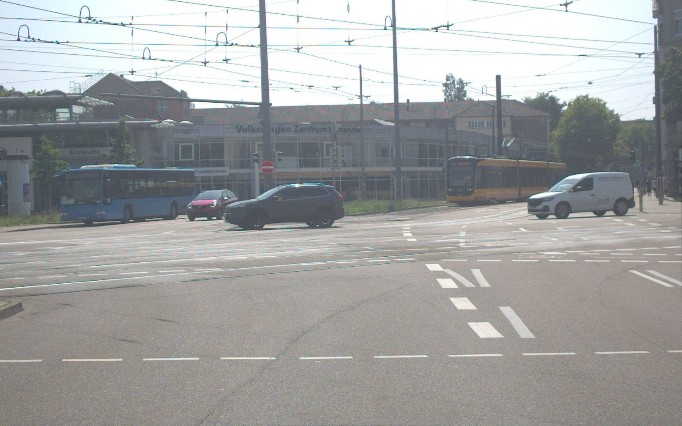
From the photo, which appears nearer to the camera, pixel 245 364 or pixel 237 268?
pixel 245 364

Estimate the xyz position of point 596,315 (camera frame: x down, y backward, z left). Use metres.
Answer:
(1.30, -14.95, -3.17)

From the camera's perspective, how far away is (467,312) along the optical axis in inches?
608

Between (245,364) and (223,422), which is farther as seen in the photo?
(245,364)

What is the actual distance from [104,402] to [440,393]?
2.54 m

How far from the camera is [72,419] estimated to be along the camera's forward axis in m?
8.15

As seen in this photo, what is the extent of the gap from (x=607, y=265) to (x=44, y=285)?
10.2 metres

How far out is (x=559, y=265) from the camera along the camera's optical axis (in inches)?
894

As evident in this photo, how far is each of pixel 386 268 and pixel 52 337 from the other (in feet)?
33.0

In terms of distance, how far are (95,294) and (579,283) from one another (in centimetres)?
744

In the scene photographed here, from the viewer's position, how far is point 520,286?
61.5ft

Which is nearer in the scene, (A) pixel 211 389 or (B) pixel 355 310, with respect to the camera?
(A) pixel 211 389

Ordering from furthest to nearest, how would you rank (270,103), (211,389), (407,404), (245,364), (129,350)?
(270,103) → (129,350) → (245,364) → (211,389) → (407,404)

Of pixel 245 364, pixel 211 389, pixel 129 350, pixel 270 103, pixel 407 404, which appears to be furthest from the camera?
pixel 270 103

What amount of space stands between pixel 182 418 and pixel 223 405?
1.99 feet

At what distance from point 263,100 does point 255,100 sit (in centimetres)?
35

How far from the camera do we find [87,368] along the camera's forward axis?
416 inches

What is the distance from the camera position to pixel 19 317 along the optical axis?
14444 millimetres

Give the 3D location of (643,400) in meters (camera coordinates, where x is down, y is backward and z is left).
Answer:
(1.40, -8.92, -2.24)

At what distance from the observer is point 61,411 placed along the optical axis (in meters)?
8.50

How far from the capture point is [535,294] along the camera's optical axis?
17.6 meters

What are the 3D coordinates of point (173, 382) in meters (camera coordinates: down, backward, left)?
(1.38, -9.73, 1.32)

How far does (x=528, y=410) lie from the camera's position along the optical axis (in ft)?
28.1
